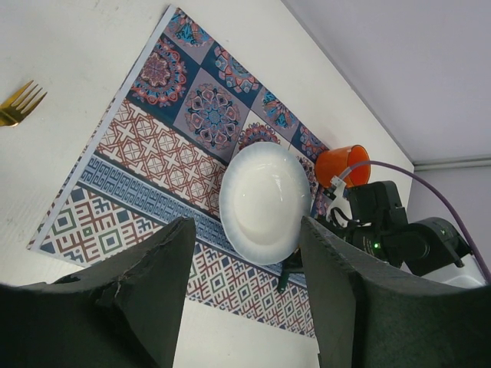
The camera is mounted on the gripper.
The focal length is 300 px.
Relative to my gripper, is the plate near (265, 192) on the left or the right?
Right.
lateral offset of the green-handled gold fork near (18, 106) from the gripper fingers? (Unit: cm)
25.9 cm left.
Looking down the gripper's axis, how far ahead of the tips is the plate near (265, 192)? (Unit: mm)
262 mm.
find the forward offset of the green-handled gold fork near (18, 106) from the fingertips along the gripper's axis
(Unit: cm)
19.8 cm.
